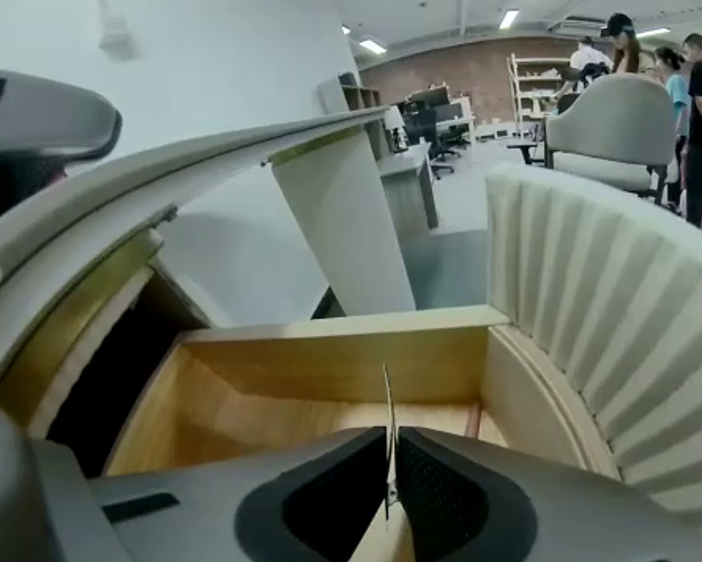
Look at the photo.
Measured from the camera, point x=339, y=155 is 53.4 cm away.
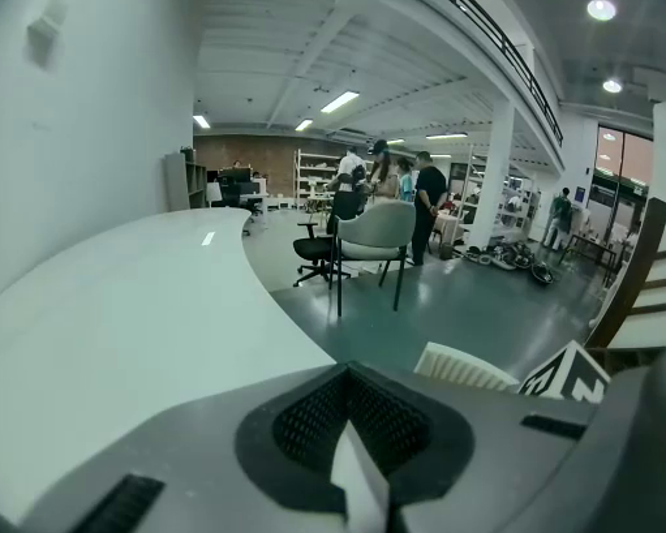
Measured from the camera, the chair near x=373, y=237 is 105.7 cm away.
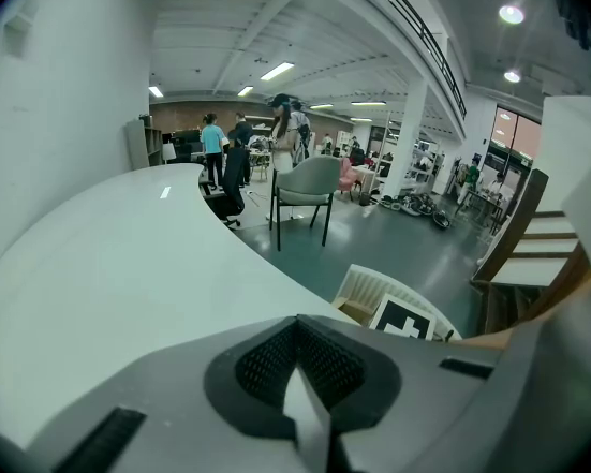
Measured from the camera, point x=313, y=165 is 95.6 cm away.
